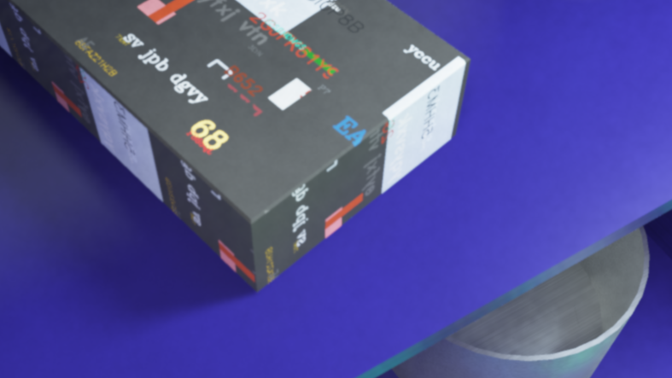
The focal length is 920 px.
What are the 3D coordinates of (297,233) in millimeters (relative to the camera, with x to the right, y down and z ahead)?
(-12, 13, 279)

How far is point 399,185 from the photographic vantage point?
31.1 centimetres

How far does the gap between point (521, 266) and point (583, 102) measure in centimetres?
7.6

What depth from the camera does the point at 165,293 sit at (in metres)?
0.285

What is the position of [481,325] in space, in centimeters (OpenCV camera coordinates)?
(10.0, 9.4, 63.5)

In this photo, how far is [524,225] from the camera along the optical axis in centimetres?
30.3

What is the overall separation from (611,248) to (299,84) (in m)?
0.394

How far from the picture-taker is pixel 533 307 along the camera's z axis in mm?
644

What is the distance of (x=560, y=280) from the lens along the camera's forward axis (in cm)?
65.8

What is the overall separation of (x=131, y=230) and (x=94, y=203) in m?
0.017

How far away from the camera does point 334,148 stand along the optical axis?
270 mm

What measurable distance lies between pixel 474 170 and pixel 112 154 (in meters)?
0.124

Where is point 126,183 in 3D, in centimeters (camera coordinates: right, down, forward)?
(-7.0, -0.2, 30.9)

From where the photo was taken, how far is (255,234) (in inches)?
10.23

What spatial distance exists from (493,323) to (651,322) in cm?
11.2

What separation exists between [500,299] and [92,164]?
14.3 cm

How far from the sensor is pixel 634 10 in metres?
0.365

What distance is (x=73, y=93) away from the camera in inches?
12.15
